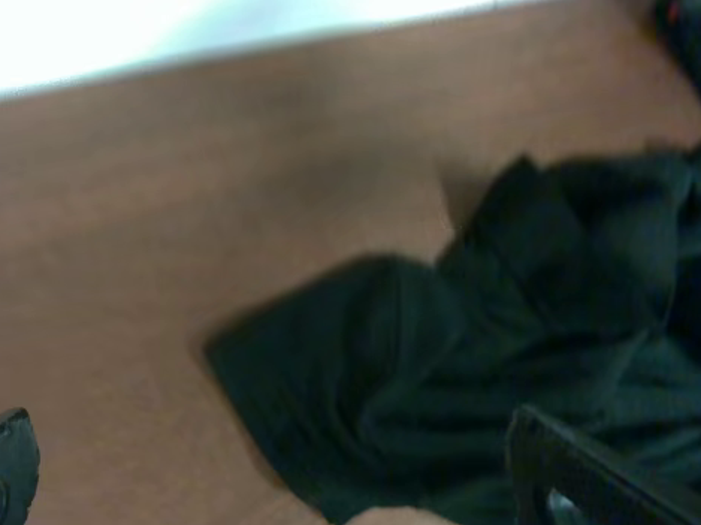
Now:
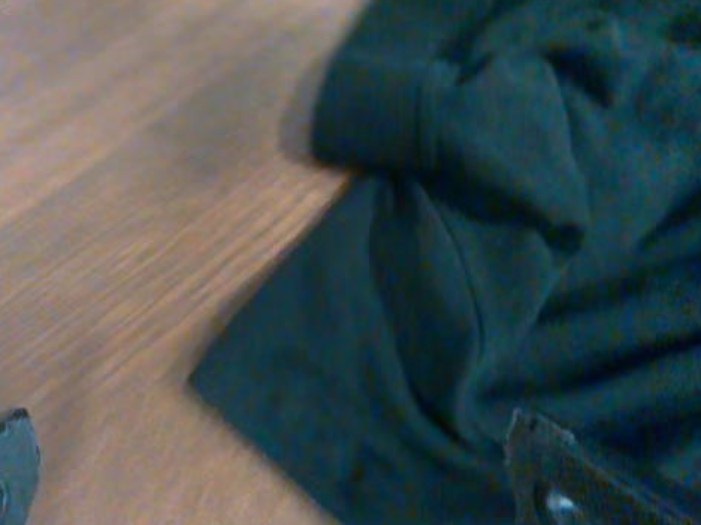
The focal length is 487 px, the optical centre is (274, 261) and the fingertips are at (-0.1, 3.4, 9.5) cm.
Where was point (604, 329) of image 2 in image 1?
[463, 401]
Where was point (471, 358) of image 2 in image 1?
[378, 394]
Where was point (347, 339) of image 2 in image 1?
[308, 359]
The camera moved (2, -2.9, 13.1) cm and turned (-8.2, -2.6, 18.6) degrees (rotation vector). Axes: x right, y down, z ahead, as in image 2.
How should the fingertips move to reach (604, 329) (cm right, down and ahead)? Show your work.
Same point in image 1: (463, 401)
Lens distortion: small
Without the rotation = (463, 401) rotated by (8.2, 2.6, -18.6) degrees = (508, 261)
Shift in x = 508 - 604 = -96 px
Pixels from centre = 508 - 274 = 234 px
Depth = (focal length × move right - pixels from centre × move ahead) / shift = (487 × 2 - 234 × 13.1) / (-96) = (974 - 3065.4) / (-96) = -2091.4 / (-96) = 21.8 cm
Right of the camera ≈ 14.9 cm
Down from the camera ≈ 3.1 cm
Offset = (right, down, depth) - fingertips = (14.9, 3.1, 21.8) - (-0.1, 3.4, 9.5) = (15.0, -0.3, 12.3) cm
Would the fingertips close on that exact spot? no
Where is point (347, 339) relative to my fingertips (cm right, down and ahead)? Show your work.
Same point in image 1: (308, 359)
Lens distortion: small
Without the rotation = (308, 359) rotated by (8.2, 2.6, -18.6) degrees = (347, 270)
Shift in y = 270 - 339 = -69 px
Pixels from centre = 270 - 261 = 9 px
Depth = (focal length × move down - pixels from centre × move ahead) / shift = (487 × (-2.9) - 9 × 13.1) / (-69) = (-1412.3 - 117.9) / (-69) = -1530.2 / (-69) = 22.2 cm
Right of the camera = (x - centre x) × depth / focal length = (347 - 274) × 22.2 / 487 = 3.3 cm
Down from the camera = (y - centre y) × depth / focal length = (339 - 261) × 22.2 / 487 = 3.6 cm
Offset = (right, down, depth) - fingertips = (3.3, 3.6, 22.2) - (-0.1, 3.4, 9.5) = (3.4, 0.2, 12.7) cm
Would the fingertips close on that exact spot? no
